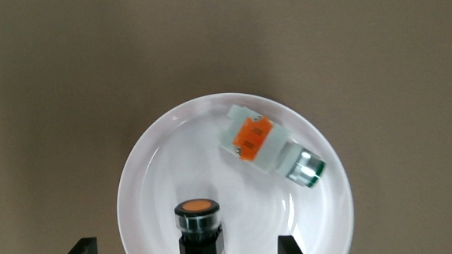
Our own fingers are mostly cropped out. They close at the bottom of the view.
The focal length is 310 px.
From the wrist camera view, how far is the plate located at (143, 177) from the fingertips (cm)?
Looks like 11.0 cm.
